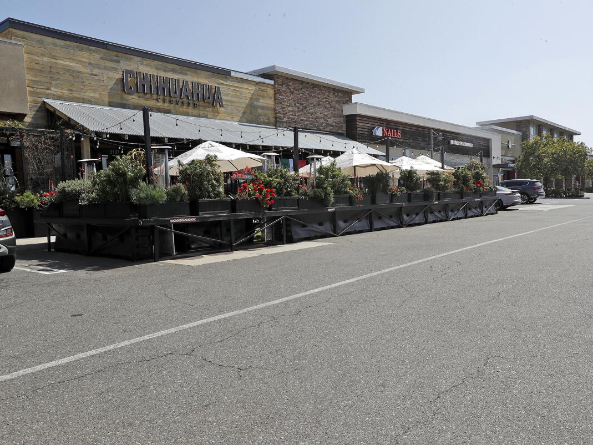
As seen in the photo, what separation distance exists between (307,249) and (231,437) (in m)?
8.82

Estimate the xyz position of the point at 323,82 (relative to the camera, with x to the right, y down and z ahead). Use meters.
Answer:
(1.61, -8.42, 29.82)

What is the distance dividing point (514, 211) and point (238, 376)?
25581mm

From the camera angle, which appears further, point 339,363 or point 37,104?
point 37,104

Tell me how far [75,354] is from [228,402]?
6.01ft

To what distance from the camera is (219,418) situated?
10.1ft

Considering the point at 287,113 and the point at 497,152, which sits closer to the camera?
the point at 287,113

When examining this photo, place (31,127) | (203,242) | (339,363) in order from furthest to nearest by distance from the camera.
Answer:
(31,127)
(203,242)
(339,363)

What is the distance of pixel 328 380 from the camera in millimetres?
3627

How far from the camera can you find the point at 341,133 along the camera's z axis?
3185cm

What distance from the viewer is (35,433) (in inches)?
116

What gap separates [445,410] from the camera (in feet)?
10.3

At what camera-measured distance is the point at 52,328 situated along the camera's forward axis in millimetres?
5230

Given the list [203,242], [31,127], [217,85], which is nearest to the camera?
[203,242]

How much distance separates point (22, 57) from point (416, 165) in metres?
15.7

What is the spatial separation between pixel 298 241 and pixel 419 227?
5658mm

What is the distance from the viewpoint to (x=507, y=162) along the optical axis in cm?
5530

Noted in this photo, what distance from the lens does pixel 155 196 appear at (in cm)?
1009

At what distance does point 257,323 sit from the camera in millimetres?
5236

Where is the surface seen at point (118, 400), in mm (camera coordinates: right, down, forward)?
(-1198, 1204, 3377)

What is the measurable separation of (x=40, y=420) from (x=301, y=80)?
1082 inches

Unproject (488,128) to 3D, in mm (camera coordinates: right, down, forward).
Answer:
(22526, -11039, 57792)

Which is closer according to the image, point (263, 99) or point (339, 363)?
point (339, 363)
